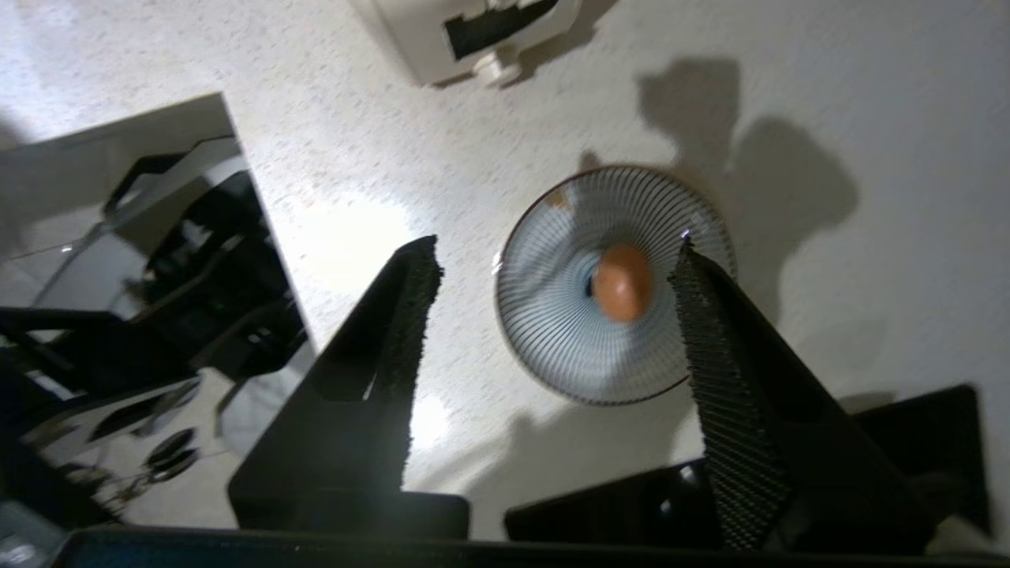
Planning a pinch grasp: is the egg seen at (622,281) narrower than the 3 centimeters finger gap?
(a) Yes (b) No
b
